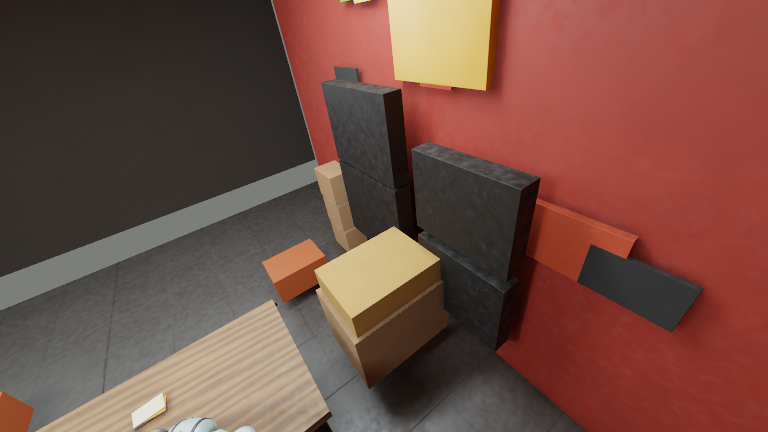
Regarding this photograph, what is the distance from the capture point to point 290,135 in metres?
5.053

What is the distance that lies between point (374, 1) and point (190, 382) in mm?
2143

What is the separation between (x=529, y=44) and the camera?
1045mm

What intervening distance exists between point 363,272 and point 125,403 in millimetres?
1231

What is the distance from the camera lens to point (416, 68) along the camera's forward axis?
147.5 cm

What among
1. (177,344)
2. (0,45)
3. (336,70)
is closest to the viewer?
(336,70)

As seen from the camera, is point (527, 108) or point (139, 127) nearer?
point (527, 108)

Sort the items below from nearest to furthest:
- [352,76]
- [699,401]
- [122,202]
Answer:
1. [699,401]
2. [352,76]
3. [122,202]

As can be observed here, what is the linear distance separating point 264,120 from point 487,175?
4.494 metres

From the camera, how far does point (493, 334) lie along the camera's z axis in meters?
1.553

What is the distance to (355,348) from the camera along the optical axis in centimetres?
150.9

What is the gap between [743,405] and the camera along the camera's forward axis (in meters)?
0.981

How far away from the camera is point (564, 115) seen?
1050mm

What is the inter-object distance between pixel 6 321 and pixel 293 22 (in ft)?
13.718

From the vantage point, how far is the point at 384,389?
1.990 m

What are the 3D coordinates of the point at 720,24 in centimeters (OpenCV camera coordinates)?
(79.6, -45.3, 68.8)

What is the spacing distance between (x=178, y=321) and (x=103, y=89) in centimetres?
302.7

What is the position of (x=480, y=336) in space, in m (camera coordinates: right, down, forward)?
(0.554, 0.692, 1.670)

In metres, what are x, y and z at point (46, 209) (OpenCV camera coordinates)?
(-4.237, -0.082, 3.649)

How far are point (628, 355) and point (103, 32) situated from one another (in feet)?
17.934

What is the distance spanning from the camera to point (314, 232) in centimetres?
358.8

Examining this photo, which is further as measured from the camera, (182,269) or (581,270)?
(182,269)

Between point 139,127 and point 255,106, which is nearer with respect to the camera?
point 139,127
